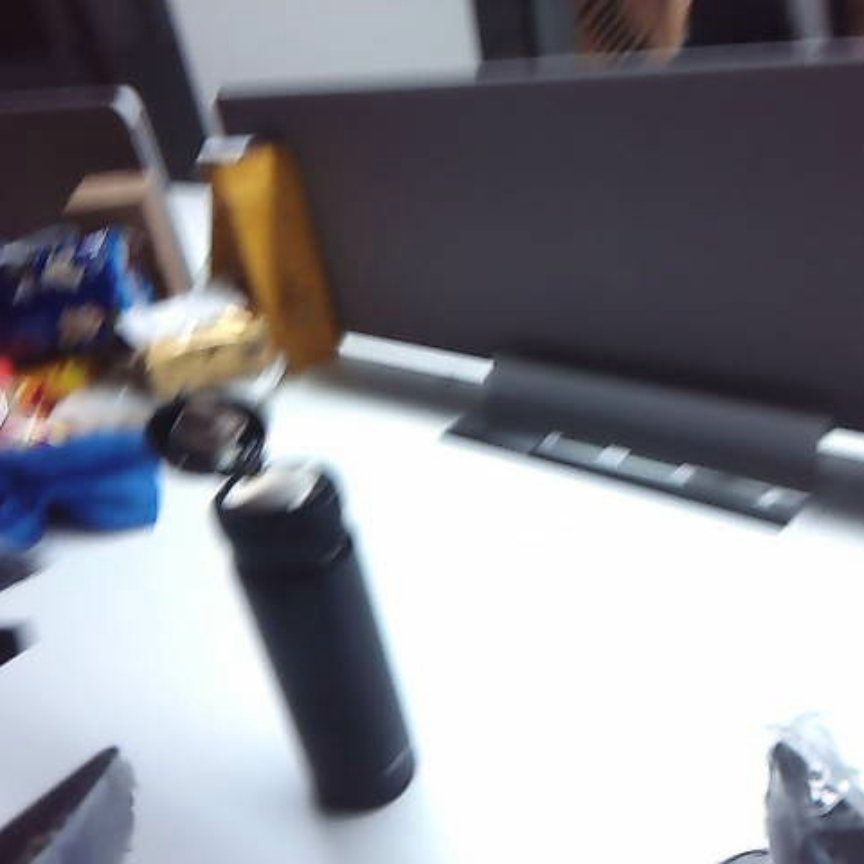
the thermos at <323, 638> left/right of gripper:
Left.
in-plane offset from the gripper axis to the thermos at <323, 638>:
Left by 96 mm and down by 217 mm.
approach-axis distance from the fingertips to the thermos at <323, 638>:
226 mm.
